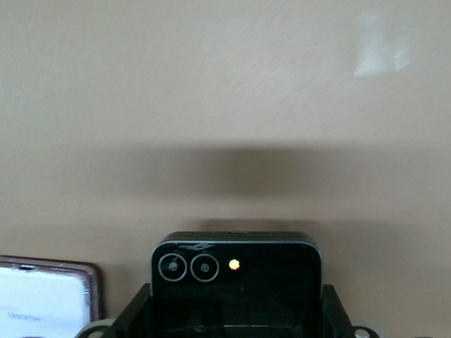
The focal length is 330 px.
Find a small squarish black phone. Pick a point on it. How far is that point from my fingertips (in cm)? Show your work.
Where the fingertips would meet: pixel (238, 296), depth ≈ 16.4 cm
Small squarish black phone: pixel (236, 295), depth ≈ 13.3 cm
Forward = object depth - fingertip depth = 13.3 - 16.4 = -3.1 cm
Right of the fingertips ≈ 0.1 cm
Down from the fingertips ≈ -1.2 cm
Straight-line distance = √(forward² + right² + down²) = √((-3.1)² + 0.1² + (-1.2)²) = 3.3 cm
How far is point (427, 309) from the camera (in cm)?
19.3
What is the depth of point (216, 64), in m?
0.175
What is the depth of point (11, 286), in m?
0.189
